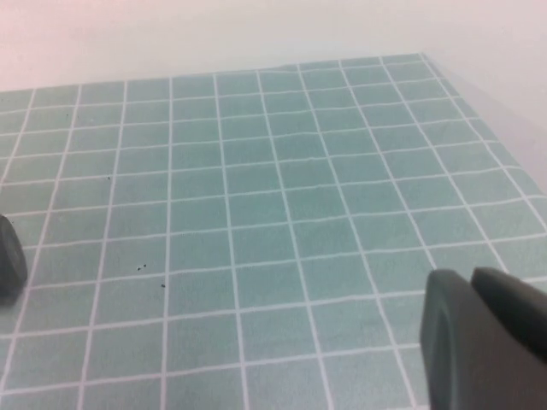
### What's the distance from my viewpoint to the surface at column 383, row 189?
0.457 m.

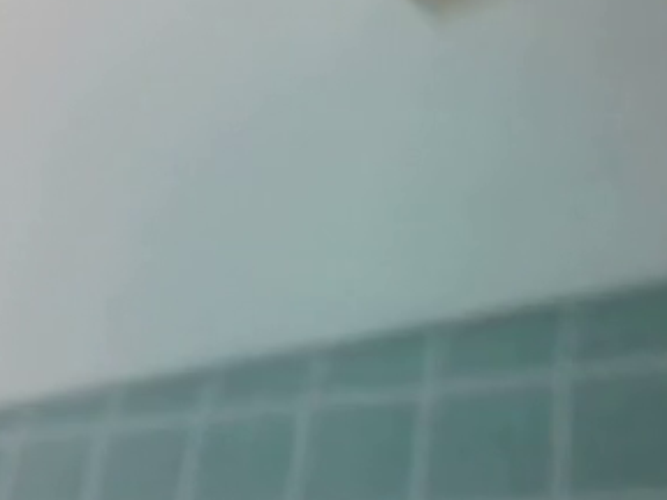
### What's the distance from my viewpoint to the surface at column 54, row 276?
0.623 m.

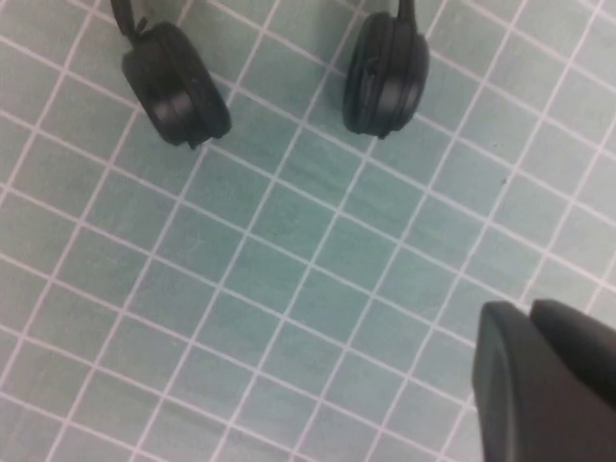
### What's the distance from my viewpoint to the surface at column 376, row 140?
0.402 m.

